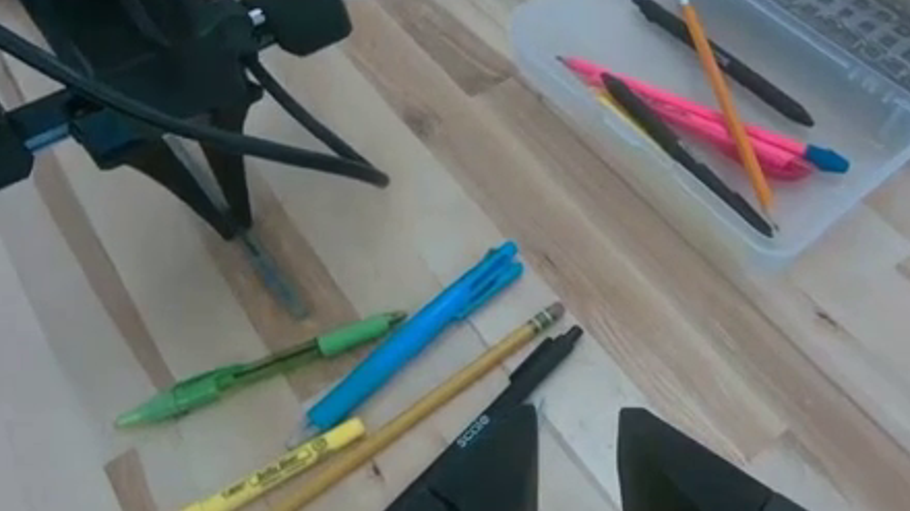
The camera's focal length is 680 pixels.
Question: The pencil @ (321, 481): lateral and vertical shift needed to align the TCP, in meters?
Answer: 0.095 metres to the left, then 0.117 metres down.

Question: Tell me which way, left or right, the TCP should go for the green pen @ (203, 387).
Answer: Left.

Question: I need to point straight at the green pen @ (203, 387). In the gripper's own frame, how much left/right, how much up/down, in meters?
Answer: 0.156 metres to the left, then 0.086 metres down.

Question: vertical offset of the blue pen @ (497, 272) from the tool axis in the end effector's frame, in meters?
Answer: 0.044 metres down.

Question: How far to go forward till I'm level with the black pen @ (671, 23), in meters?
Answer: 0.370 metres.

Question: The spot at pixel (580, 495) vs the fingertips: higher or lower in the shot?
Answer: Lower.

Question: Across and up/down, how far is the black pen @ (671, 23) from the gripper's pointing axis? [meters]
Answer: 0.090 metres to the right, then 0.080 metres up.

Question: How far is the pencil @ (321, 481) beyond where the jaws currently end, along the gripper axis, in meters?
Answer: 0.157 metres.

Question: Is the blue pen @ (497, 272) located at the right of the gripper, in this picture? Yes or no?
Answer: No.

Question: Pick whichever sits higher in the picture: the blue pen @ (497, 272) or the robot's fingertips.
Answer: The blue pen @ (497, 272).

